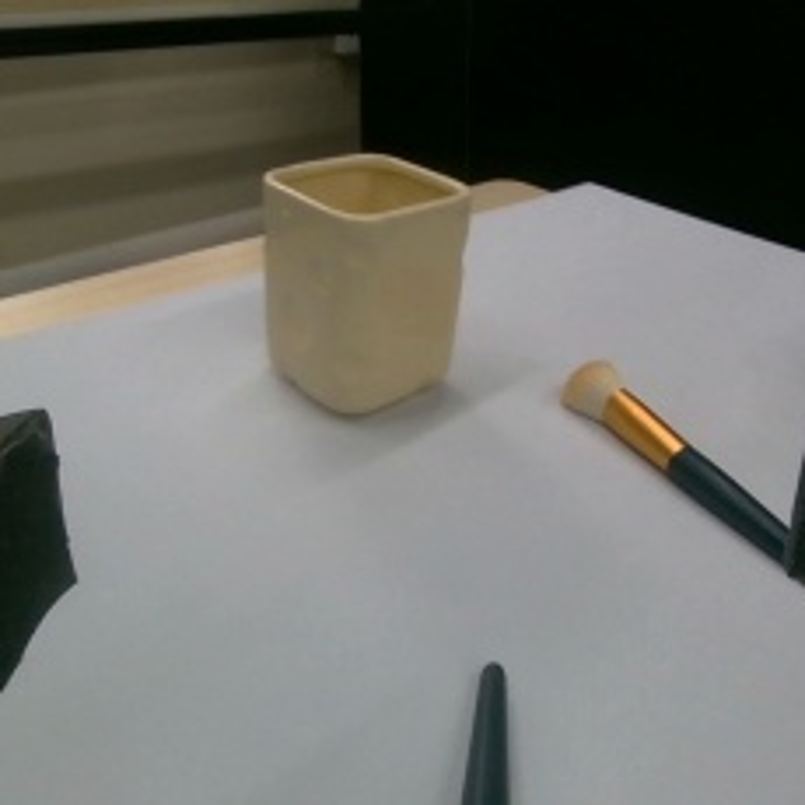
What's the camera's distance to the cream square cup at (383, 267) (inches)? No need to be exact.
Depth: 13 inches.
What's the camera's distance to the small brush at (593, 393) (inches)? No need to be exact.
Depth: 15 inches.
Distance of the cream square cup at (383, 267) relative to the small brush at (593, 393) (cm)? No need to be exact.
Straight line: 13 centimetres.
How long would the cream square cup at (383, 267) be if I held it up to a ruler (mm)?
Approximately 137 millimetres.
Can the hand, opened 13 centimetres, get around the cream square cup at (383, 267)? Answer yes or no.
yes
